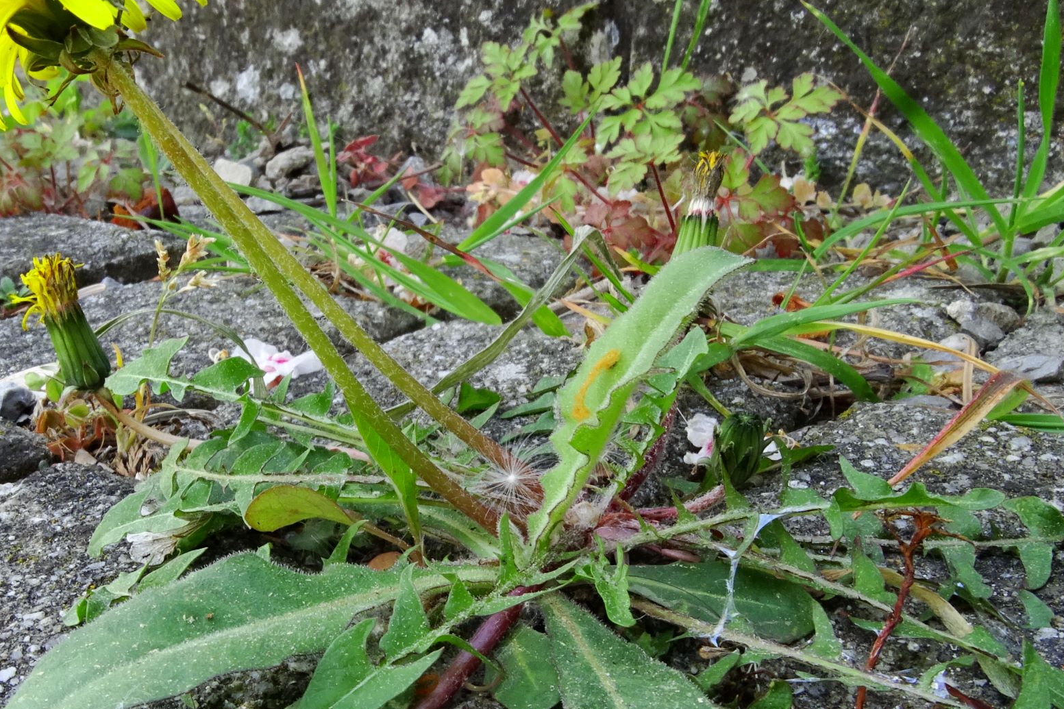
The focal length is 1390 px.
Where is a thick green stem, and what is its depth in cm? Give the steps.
Pixel: (318, 296)
Endpoints: (100, 64), (494, 529)
Span in pixels = sqrt((494 - 100)**2 + (529 - 64)**2) = 609 px
Actual span ~ 7.2 cm
Depth = focal length * actual span / span in pixels = 1390 * 7.2 / 609 = 16.4 cm
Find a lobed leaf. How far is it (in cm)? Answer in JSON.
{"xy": [192, 638], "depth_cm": 16.1}
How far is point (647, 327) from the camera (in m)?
0.16
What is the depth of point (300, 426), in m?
0.21
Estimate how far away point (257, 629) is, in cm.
16.4
